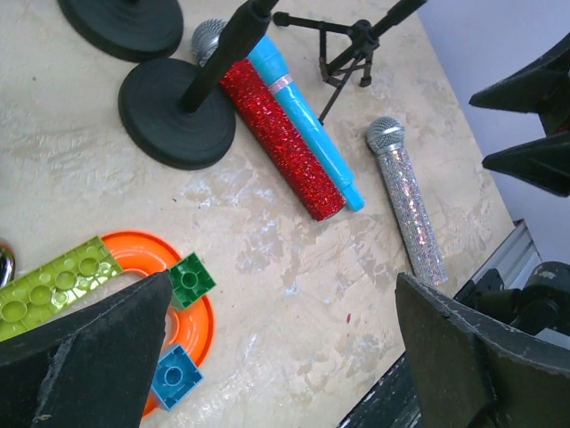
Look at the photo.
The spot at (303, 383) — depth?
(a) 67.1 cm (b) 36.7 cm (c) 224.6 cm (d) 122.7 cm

b

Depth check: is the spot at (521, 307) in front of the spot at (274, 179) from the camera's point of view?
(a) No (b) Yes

a

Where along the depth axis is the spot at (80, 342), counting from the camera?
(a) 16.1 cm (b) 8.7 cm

b

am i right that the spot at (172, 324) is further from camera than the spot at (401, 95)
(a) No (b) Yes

a

